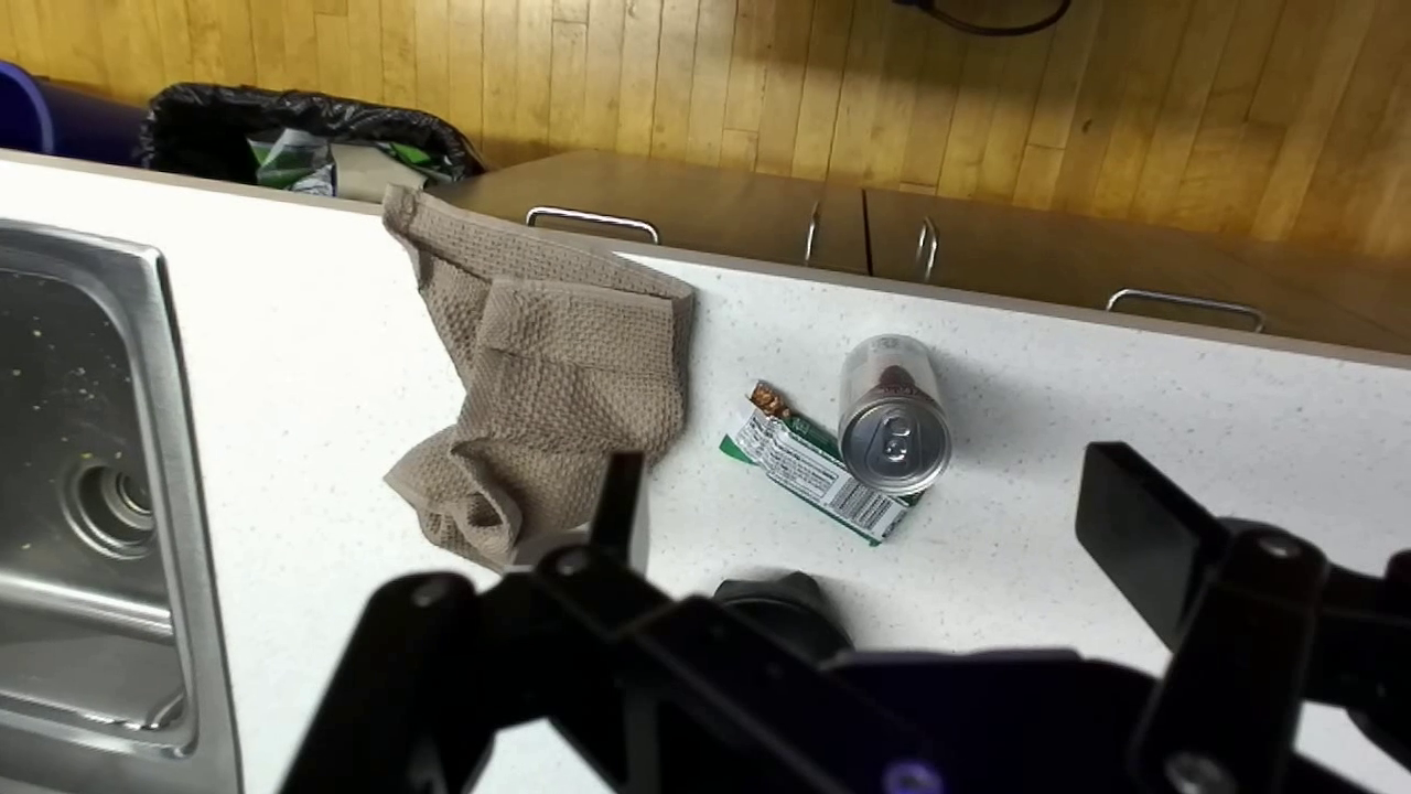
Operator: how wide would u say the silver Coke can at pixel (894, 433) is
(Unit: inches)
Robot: 2.0
